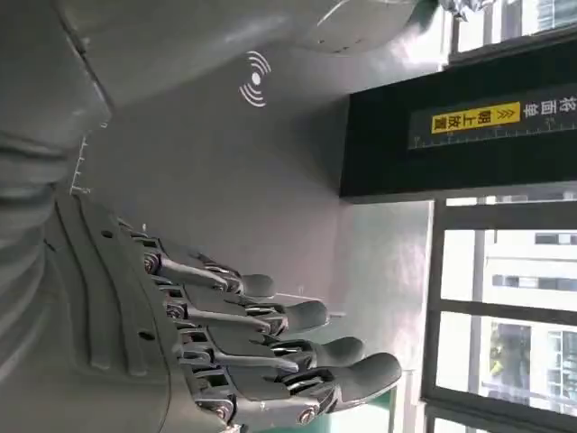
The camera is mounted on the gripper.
Operator: What's the z-distance of point <518, 64> from the camera in centimeters?
Robot: 34.5 cm
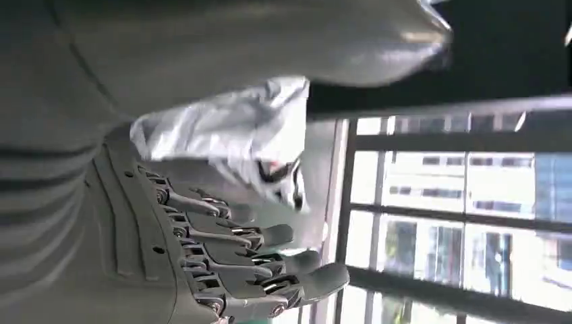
Operator: What's the z-distance of point <336, 254> from the camera in centimeters?
Robot: 198.3 cm
